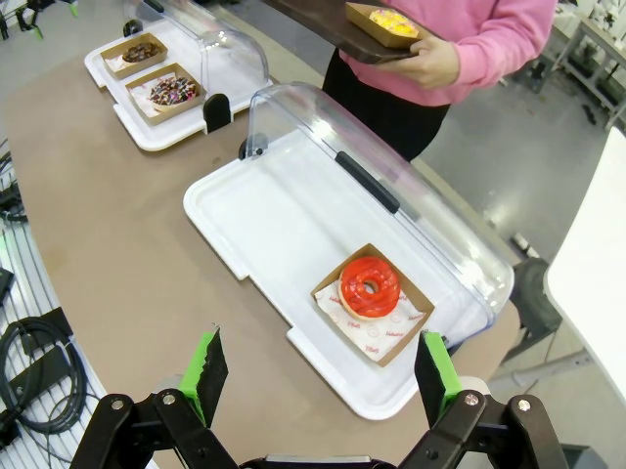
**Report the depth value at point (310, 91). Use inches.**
18.2 inches

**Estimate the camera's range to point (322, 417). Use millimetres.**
434 millimetres

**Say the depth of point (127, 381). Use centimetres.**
41.2 centimetres

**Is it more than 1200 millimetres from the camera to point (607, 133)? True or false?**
True

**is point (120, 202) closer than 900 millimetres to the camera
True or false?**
True

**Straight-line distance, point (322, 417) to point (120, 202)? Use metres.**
0.464 metres

